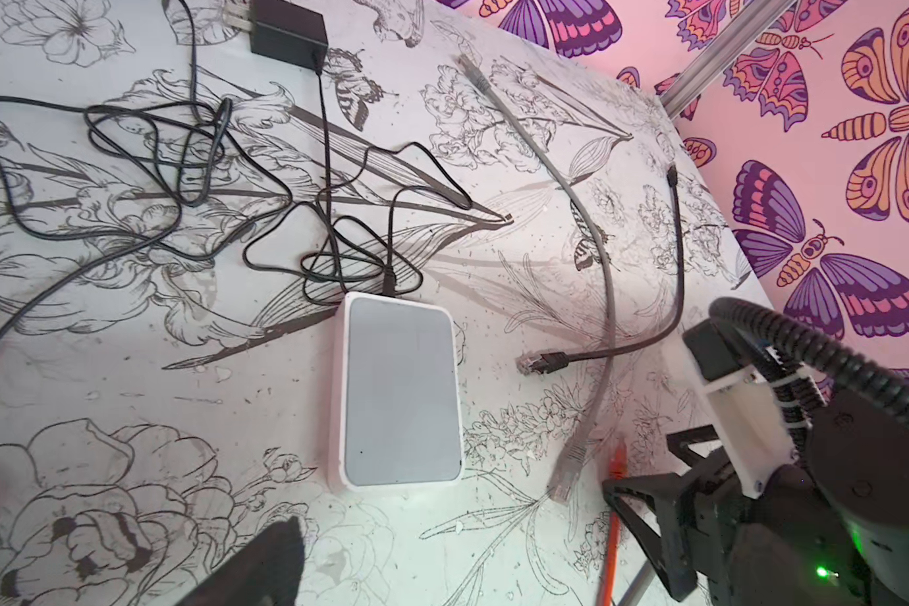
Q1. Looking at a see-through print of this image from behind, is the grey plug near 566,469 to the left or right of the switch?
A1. left

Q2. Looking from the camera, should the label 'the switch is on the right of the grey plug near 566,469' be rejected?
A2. yes

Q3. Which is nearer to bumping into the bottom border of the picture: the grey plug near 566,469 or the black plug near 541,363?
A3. the grey plug

